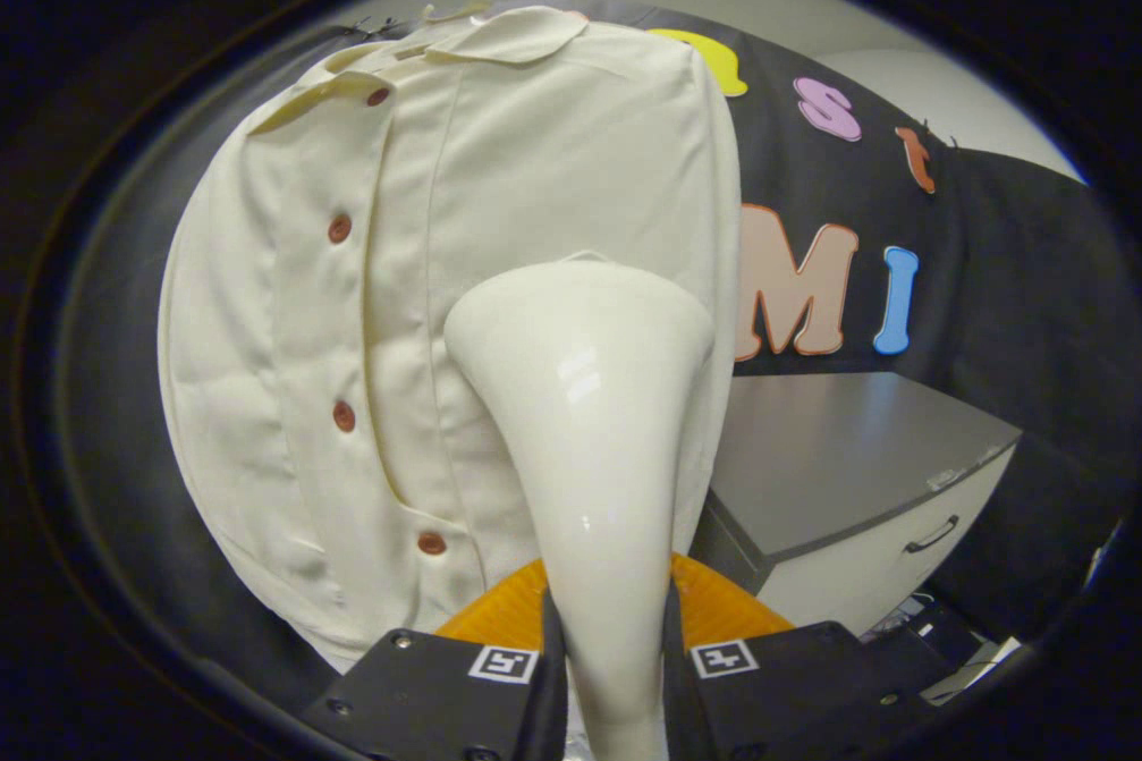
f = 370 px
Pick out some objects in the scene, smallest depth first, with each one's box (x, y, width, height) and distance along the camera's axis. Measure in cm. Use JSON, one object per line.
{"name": "gray drawer cabinet", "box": [690, 372, 330, 263], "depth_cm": 22.1}
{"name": "yellow letter", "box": [736, 204, 121, 158], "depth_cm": 60.3}
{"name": "blue letter I", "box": [873, 246, 46, 109], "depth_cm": 62.1}

